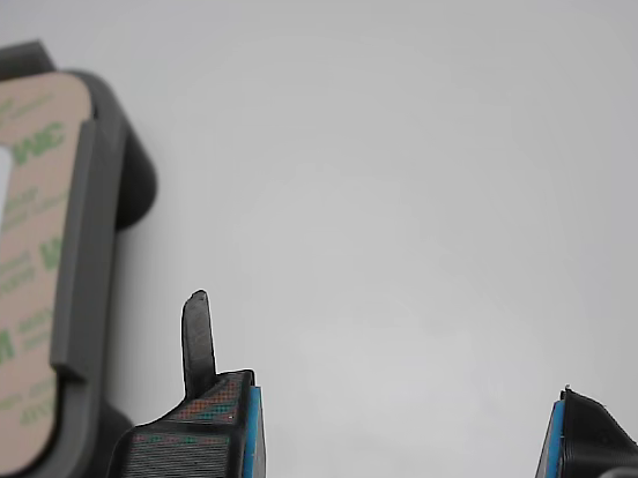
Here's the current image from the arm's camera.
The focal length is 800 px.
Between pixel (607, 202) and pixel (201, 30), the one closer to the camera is pixel (607, 202).
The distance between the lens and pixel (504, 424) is 287 mm.
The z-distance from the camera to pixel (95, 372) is 255 mm.
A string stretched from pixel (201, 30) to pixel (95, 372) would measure 201 mm.
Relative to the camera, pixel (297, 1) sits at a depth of 388 mm.
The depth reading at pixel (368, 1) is 383 mm.
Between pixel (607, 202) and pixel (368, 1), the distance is 156 mm.
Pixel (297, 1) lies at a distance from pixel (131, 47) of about 88 mm.
